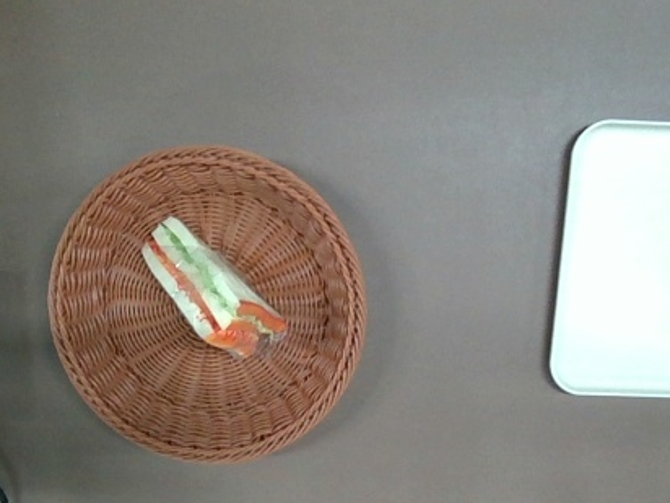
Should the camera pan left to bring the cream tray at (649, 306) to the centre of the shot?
no
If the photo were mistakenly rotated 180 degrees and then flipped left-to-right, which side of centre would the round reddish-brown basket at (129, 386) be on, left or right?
left
